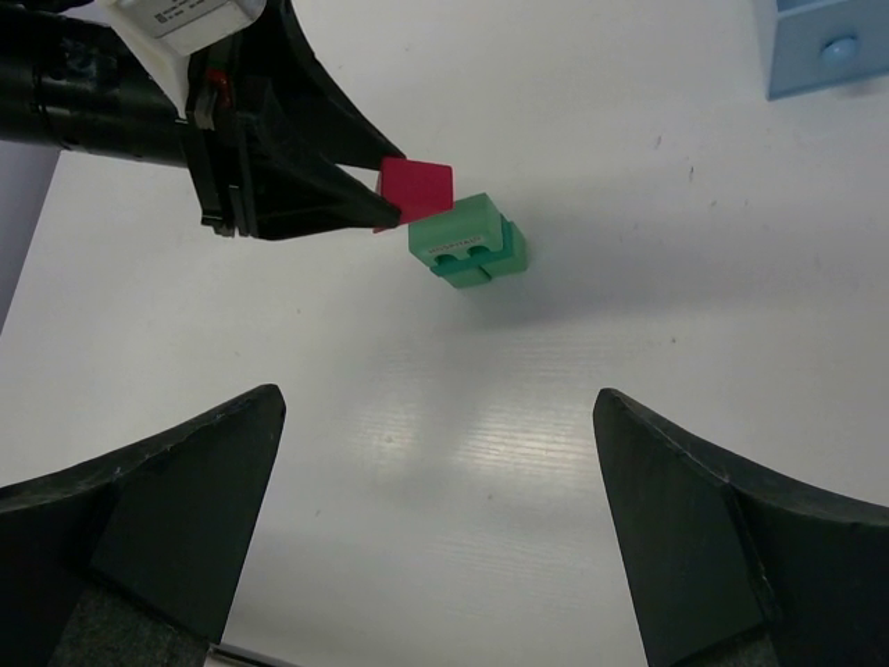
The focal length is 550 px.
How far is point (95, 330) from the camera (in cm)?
61.7
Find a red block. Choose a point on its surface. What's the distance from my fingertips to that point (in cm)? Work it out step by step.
Where the fingertips would meet: at (435, 399), depth ≈ 14.9 cm
Red block: at (418, 188), depth ≈ 31.2 cm
Forward = object depth − fingertip depth = 31.2 − 14.9 = 16.3 cm
Right of the fingertips ≈ -1.6 cm
Down from the fingertips ≈ -10.0 cm
Distance = √(forward² + right² + down²) = √(16.3² + (-1.6)² + (-10.0)²) = 19.2 cm
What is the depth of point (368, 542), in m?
0.41
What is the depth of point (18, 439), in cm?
62.1
